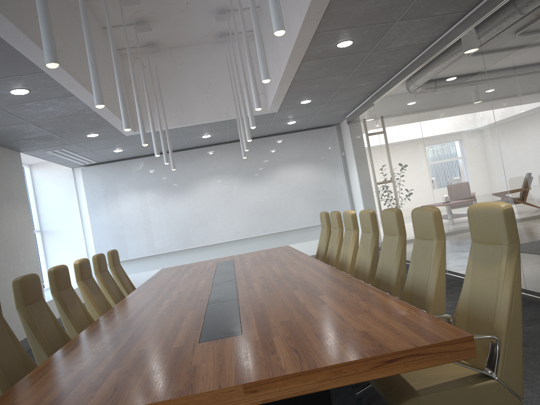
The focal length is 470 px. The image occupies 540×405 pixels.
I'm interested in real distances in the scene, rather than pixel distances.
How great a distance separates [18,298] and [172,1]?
16.5ft

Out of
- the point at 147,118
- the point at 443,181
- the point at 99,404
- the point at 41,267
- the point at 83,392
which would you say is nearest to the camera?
the point at 99,404

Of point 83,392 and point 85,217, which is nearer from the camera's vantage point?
point 83,392

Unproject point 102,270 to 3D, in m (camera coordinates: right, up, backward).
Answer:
(-2.34, -0.94, -6.51)

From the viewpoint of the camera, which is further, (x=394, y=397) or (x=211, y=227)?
(x=211, y=227)

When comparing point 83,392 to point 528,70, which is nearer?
point 83,392

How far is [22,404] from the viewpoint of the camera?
223 centimetres

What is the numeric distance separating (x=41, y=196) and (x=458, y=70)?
33.1ft

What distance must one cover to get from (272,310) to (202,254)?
355 inches

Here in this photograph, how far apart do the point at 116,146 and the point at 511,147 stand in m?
7.67

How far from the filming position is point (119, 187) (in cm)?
1178

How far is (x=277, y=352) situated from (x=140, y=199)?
10076 mm

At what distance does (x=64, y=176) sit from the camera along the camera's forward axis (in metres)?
11.8

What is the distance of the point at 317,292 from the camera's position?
12.0ft

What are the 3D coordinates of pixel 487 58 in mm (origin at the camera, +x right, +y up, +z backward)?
(2544, 1691, -5483)

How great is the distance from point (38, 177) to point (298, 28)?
358 inches

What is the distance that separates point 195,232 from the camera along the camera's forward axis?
11.9 m

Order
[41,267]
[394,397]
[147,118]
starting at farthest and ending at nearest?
[41,267] → [147,118] → [394,397]

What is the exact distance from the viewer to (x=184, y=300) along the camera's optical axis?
4.44m

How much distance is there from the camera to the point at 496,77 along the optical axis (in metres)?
5.37

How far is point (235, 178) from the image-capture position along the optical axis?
39.5 feet

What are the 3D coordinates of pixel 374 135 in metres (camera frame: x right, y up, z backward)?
(2.19, 1.41, -9.78)

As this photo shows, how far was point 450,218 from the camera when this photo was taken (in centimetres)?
710
